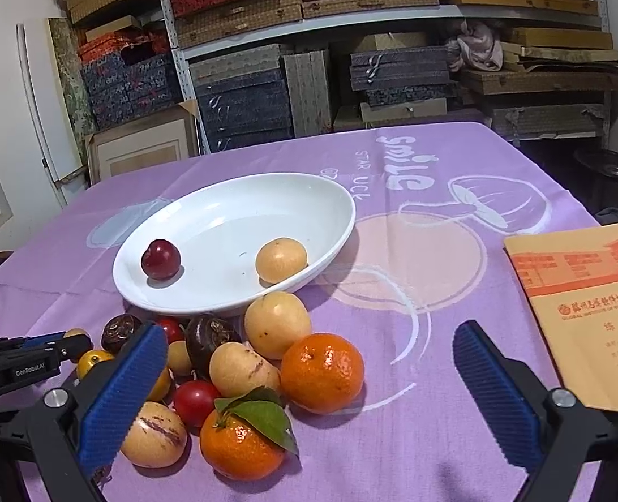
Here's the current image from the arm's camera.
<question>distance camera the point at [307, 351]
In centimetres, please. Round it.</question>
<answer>19</answer>
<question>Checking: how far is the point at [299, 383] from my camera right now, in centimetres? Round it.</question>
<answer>18</answer>
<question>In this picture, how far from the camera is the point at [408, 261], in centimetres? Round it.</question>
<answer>31</answer>
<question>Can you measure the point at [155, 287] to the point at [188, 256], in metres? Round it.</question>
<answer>0.06</answer>
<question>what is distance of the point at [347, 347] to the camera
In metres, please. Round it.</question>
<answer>0.19</answer>
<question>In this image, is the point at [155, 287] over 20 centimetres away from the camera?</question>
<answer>Yep</answer>
